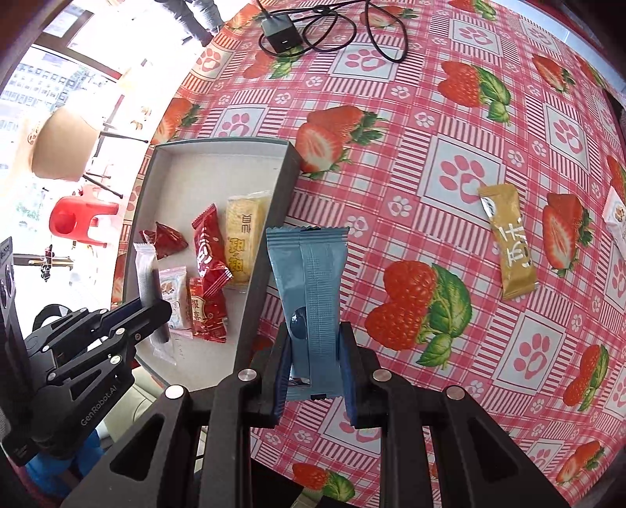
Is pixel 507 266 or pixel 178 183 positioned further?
pixel 178 183

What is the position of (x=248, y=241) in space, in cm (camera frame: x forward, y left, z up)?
(20.0, 5.7, 2.2)

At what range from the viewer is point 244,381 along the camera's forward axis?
0.071 metres

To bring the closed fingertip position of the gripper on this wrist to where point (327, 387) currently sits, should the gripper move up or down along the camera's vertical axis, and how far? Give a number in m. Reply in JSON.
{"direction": "down", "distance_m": 0.022}

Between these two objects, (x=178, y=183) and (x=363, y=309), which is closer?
(x=363, y=309)

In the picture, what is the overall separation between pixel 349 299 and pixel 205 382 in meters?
0.190

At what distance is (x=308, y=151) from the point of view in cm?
20.3

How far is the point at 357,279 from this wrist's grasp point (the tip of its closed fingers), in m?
0.072

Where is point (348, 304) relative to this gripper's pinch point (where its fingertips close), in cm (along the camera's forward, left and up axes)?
(6.0, -2.5, 0.6)

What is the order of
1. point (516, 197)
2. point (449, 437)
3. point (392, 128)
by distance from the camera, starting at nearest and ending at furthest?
point (449, 437), point (516, 197), point (392, 128)

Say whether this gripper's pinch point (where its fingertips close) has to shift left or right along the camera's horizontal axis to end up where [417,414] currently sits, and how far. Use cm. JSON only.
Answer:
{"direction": "right", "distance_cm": 2.7}

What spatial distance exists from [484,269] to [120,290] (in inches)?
17.09

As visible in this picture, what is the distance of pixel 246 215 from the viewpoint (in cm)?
20.2

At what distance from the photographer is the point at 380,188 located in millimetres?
183

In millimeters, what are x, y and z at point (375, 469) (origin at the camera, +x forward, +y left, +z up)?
(175, -61, -206)

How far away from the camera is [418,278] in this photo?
174mm

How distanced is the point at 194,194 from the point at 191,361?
192 millimetres

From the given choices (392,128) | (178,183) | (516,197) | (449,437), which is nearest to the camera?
(449,437)

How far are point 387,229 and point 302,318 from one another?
11.3 centimetres

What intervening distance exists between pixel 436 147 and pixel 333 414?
25.3 cm

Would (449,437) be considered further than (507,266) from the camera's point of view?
No

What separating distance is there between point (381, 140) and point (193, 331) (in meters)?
0.257

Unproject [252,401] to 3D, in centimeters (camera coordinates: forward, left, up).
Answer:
(6.6, 2.0, -4.3)

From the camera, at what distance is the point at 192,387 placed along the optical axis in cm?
23.3

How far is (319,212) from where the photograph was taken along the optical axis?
0.651 feet

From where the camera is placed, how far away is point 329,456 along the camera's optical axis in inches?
7.49

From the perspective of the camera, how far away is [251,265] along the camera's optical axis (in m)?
0.198
